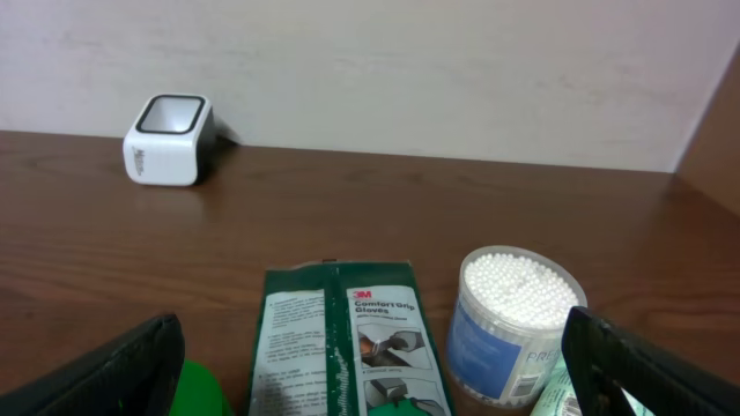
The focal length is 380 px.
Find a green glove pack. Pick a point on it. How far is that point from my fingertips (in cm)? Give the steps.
Where the fingertips would meet: at (365, 344), depth ~ 9.5 cm
Green glove pack: at (345, 362), depth ~ 25.9 cm
Forward = object depth - fingertip depth = 25.9 - 9.5 = 16.4 cm
Right of the fingertips ~ -1.5 cm
Down from the fingertips ~ 7.3 cm
Straight-line distance = sqrt(forward**2 + right**2 + down**2) = sqrt(16.4**2 + (-1.5)**2 + 7.3**2) = 18.0 cm
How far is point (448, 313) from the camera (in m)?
0.329
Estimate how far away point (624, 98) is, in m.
0.585
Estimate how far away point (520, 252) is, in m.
0.277
